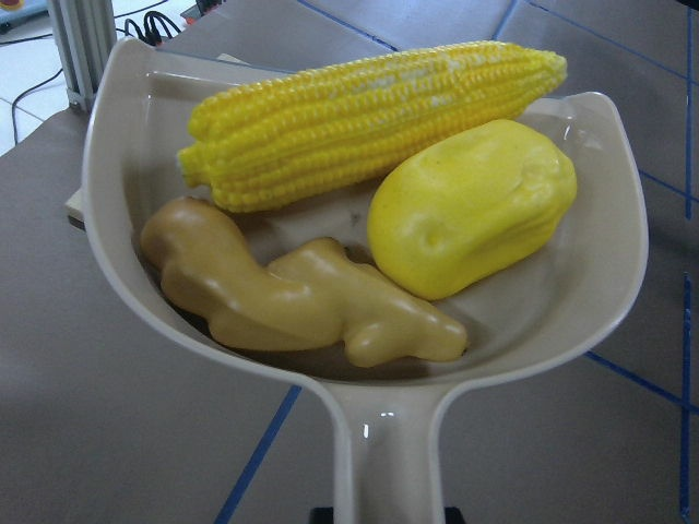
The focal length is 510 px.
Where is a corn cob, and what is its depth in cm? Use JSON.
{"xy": [289, 139], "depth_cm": 19.5}
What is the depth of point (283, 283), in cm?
19.0
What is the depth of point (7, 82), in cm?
73.6
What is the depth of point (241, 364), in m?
0.165
